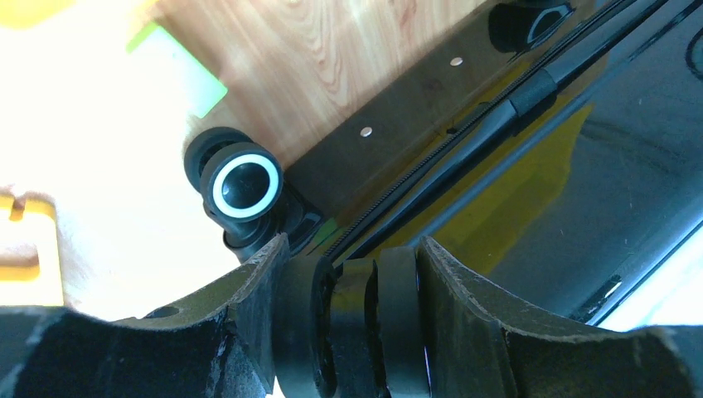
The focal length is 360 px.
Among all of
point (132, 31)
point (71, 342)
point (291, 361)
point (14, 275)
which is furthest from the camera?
point (14, 275)

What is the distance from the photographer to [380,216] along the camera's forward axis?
0.612 ft

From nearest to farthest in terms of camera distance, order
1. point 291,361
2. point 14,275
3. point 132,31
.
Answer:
point 291,361 < point 132,31 < point 14,275

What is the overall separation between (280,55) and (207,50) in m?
0.049

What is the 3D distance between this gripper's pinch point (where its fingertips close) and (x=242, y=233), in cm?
13.1

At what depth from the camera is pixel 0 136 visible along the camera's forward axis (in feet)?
0.640

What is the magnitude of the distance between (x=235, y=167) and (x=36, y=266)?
0.149m

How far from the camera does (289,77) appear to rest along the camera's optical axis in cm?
26.4

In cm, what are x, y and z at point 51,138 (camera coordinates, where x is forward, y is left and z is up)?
(20.7, 17.9, 3.8)

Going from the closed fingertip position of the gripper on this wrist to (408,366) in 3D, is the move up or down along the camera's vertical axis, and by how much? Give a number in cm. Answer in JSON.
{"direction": "down", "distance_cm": 3.1}

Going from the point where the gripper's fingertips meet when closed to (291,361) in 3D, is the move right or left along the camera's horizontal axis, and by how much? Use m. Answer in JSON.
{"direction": "left", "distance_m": 0.018}

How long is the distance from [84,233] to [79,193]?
0.032m

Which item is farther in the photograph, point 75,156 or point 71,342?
point 75,156

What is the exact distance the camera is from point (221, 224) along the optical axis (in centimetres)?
24.2

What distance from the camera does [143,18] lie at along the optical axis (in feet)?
0.659

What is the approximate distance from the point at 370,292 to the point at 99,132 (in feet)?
0.677

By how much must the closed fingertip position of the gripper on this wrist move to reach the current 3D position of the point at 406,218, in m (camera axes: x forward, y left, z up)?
(0.037, -0.027, 0.009)

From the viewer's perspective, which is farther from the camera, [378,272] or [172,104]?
[172,104]

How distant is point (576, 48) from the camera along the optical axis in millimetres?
222

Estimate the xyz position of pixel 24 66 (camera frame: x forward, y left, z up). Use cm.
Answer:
(18.6, 17.5, 7.1)

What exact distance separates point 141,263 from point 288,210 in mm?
127

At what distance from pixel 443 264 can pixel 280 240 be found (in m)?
0.061

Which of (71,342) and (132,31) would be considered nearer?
(71,342)

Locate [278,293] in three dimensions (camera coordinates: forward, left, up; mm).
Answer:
(112, 25, -28)

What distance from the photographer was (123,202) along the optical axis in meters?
0.248

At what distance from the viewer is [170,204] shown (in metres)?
0.267

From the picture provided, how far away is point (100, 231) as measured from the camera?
0.820 ft
